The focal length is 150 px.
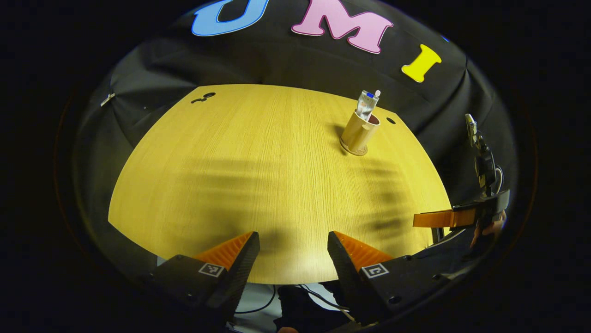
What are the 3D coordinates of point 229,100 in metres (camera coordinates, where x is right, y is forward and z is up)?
(-0.243, 0.459, 0.301)

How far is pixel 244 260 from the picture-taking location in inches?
3.48

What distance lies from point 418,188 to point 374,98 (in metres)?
0.332

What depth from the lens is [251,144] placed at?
0.346 m

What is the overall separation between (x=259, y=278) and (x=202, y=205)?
0.182 meters

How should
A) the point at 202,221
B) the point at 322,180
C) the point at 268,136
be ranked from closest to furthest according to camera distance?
the point at 202,221 → the point at 322,180 → the point at 268,136

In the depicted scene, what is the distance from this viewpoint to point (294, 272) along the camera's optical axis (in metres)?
0.194

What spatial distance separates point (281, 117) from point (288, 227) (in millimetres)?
356

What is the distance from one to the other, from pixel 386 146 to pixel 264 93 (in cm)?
52.0

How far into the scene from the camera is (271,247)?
217mm

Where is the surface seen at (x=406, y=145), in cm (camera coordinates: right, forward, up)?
(47.5, 48.4, 12.1)

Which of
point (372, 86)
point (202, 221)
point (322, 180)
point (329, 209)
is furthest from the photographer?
point (372, 86)

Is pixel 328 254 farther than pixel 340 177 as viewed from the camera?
No

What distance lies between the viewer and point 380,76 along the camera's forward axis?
44.0 centimetres

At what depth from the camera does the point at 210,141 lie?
1.085 feet

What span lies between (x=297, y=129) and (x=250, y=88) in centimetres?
36.3

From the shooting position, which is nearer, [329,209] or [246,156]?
[329,209]

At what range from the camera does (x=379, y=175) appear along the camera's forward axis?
351 millimetres

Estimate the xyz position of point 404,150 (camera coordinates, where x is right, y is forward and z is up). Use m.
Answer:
(0.429, 0.454, 0.089)

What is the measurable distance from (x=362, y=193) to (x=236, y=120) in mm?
410

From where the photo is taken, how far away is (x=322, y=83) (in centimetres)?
55.0

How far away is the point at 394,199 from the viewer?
306mm

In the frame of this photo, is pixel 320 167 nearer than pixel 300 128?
Yes
